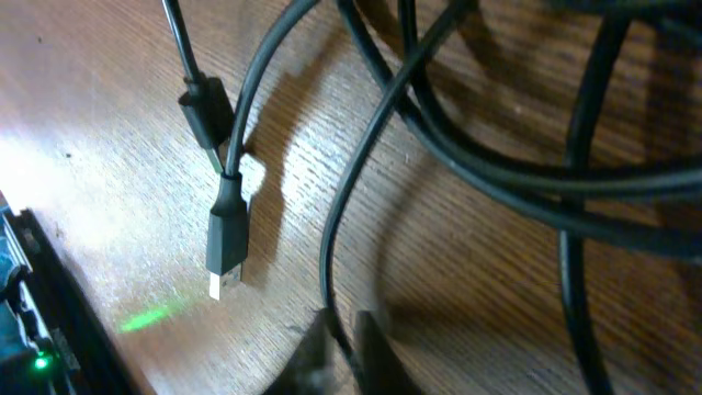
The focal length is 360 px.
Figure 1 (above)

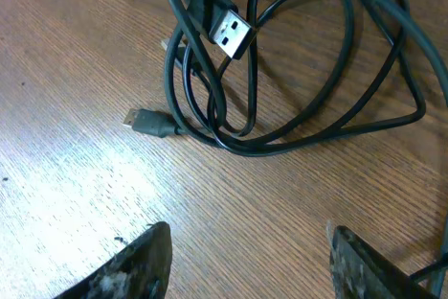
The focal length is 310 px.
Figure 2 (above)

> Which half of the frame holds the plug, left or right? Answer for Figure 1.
Left.
